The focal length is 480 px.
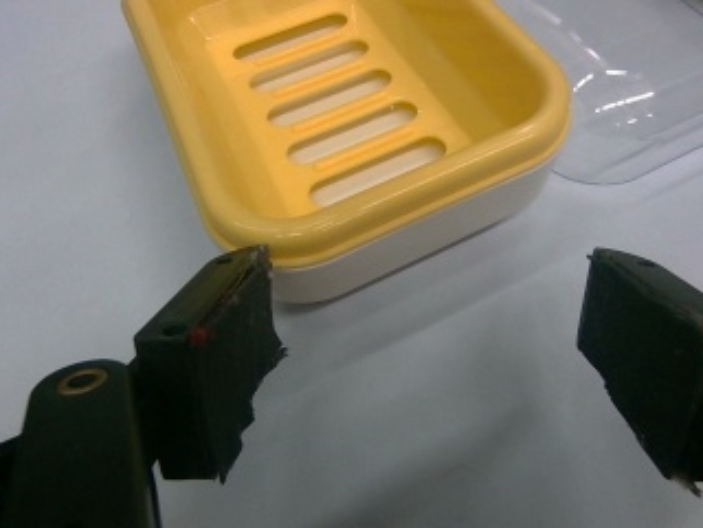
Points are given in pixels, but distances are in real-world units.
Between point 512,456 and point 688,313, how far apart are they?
0.058 meters

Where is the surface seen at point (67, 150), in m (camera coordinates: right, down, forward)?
(-0.098, -0.039, 0.171)

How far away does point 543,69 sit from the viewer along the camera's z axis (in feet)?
0.376

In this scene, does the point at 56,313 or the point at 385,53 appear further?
the point at 385,53

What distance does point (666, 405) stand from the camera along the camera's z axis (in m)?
0.070

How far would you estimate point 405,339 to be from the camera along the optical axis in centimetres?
12.5

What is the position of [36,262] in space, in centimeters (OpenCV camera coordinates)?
(-9.5, 0.0, 15.0)

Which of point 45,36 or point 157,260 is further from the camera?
point 45,36

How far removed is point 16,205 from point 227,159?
7.7cm

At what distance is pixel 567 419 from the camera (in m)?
0.111

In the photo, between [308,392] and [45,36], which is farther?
[45,36]

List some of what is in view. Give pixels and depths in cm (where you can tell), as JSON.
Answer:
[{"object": "soap dish", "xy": [359, 122], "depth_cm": 15.1}, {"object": "clear lid", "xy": [668, 75]}]

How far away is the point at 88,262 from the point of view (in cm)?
14.8

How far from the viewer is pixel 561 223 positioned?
0.137 meters

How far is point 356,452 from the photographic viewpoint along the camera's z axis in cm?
11.4

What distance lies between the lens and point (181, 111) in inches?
4.74

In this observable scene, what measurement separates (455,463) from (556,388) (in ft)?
0.103
